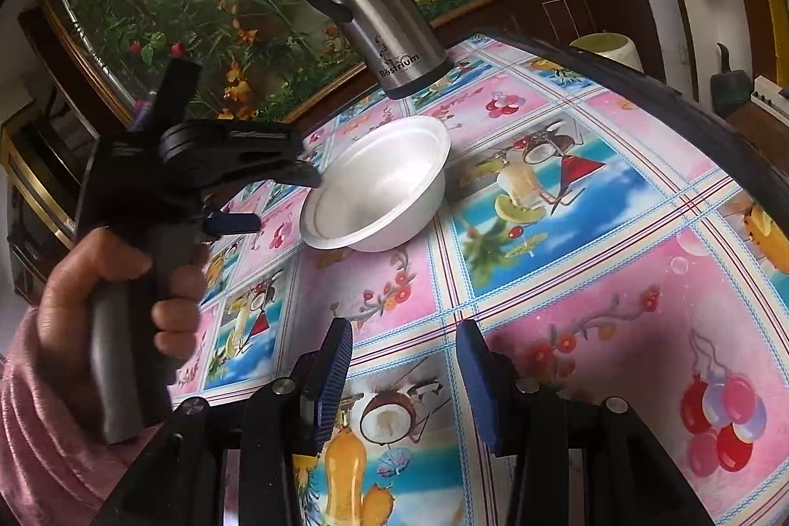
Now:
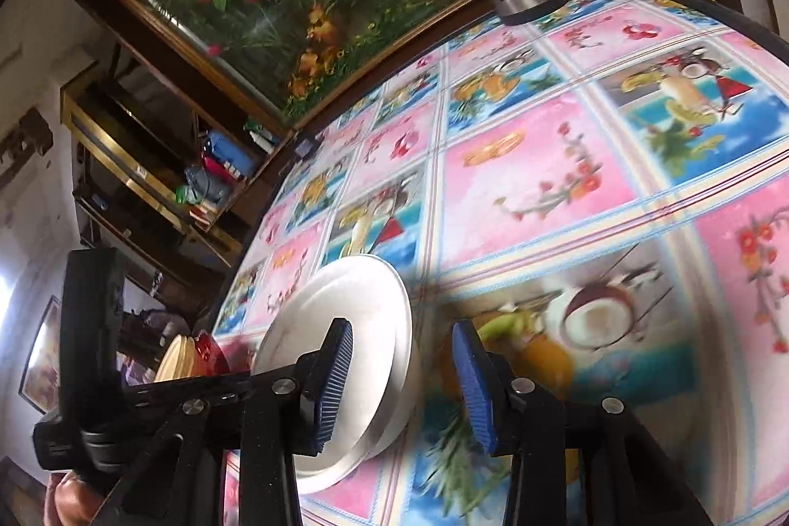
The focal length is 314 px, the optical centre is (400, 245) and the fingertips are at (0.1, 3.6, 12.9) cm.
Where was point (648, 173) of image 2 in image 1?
[454, 284]
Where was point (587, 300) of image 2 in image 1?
[380, 404]
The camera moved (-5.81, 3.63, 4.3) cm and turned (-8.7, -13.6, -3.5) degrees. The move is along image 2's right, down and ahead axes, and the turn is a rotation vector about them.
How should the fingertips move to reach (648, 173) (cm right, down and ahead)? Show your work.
In image 1: (454, 284)
Lens distortion: too large to triangulate
Depth by eye ≈ 12.2 cm
Right of the camera ≈ 12.9 cm
Down from the camera ≈ -3.8 cm
Offset = (right, down, depth) - fingertips = (12.9, -3.8, 12.2) - (0.1, 3.6, 12.9) = (12.8, -7.4, -0.7) cm
Between the fingers? no
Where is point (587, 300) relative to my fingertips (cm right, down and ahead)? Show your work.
In image 1: (380, 404)
Lens distortion: too large to triangulate
Depth by eye ≈ 11.6 cm
Right of the camera ≈ 8.0 cm
Down from the camera ≈ 2.3 cm
Offset = (right, down, depth) - fingertips = (8.0, 2.3, 11.6) - (0.1, 3.6, 12.9) = (7.9, -1.3, -1.3) cm
Between the fingers? no
